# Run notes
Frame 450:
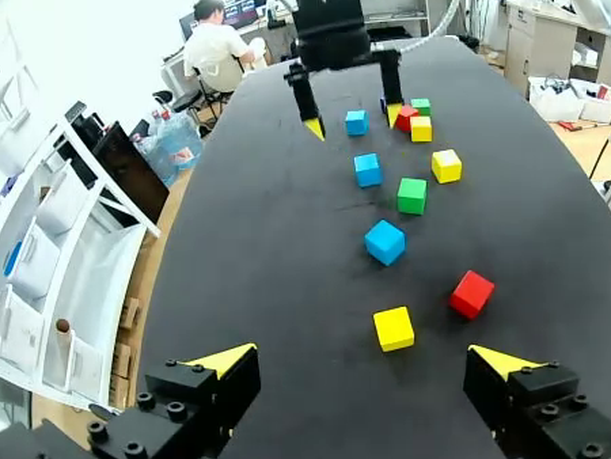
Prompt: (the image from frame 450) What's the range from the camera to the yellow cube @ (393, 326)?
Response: 9.0in

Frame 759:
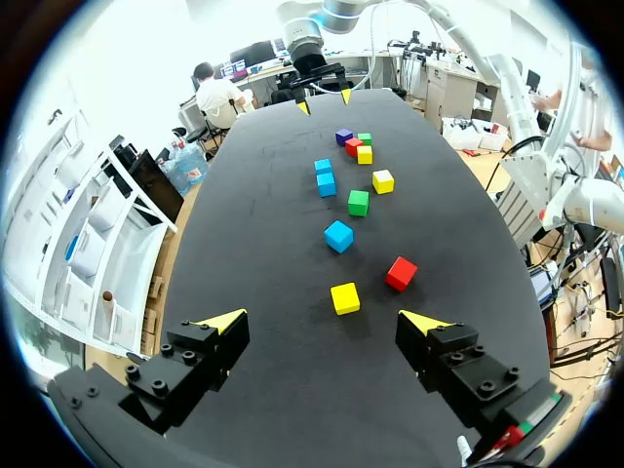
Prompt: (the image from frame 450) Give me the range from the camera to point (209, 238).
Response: 16.2in

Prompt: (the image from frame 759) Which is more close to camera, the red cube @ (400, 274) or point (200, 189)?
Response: the red cube @ (400, 274)

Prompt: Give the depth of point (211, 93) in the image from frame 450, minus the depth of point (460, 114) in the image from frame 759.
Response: 22.1in

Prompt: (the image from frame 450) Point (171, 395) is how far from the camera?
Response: 2.8in

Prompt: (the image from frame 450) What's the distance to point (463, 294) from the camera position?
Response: 8.8in

